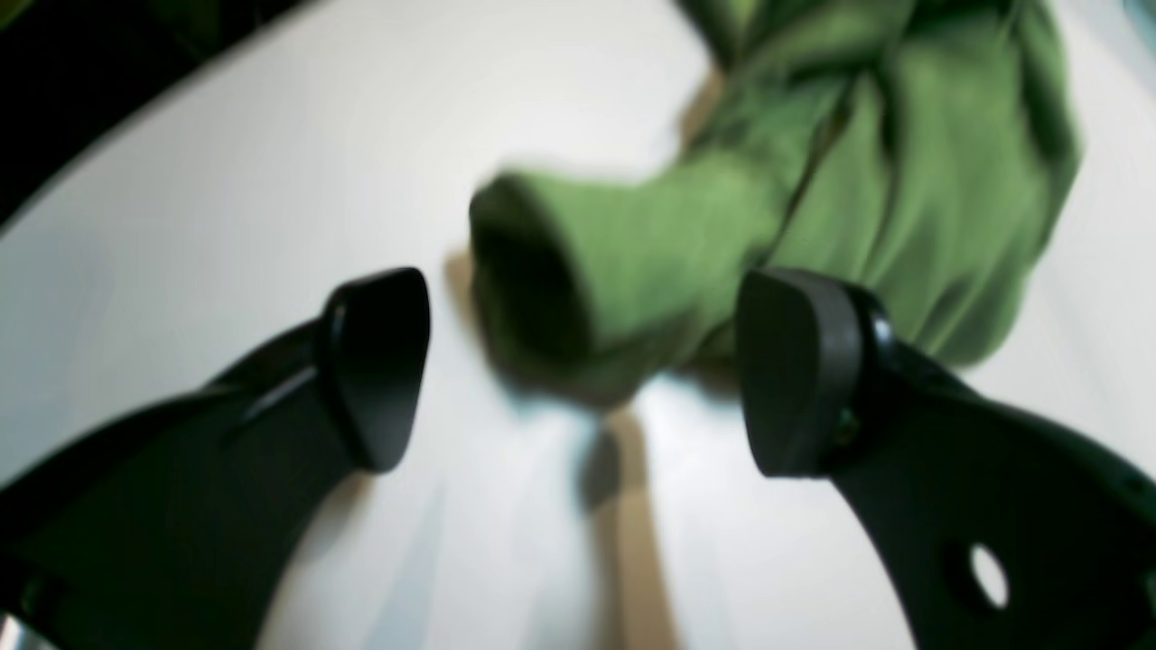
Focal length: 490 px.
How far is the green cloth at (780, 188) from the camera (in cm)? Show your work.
Actual size ≈ 17.1 cm
Edges: (471, 218), (1079, 159)
Size in the image = sqrt((1079 - 471)^2 + (218 - 159)^2) = 611 px
Distance = focal length * actual size / size in the image = 490 * 17.1 / 611 = 13.7 cm
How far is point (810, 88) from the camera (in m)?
0.150
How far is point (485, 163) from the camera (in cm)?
18.5
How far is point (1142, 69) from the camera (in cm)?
25.6
